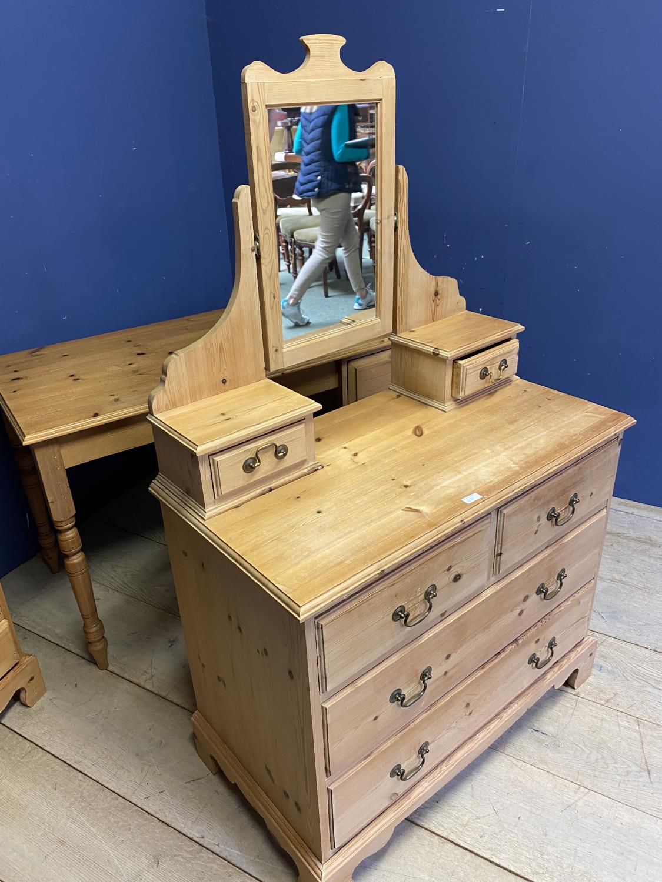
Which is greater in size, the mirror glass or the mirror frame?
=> the mirror frame
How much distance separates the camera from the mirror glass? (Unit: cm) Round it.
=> 180 cm
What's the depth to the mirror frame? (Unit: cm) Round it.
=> 168 cm
